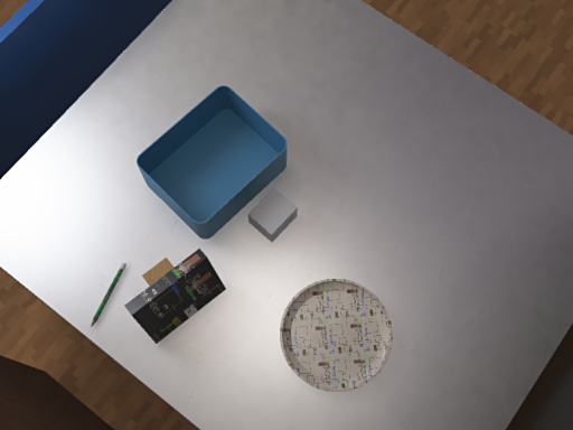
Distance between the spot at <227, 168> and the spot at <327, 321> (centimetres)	31.1
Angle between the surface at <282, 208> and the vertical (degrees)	90
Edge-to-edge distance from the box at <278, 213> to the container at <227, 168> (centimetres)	2.2
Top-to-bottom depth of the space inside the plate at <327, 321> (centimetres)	1.0
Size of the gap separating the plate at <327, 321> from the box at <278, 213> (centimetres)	9.4
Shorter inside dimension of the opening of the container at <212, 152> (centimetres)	15.5
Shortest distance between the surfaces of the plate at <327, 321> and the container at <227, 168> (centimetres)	16.9
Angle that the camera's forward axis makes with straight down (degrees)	19
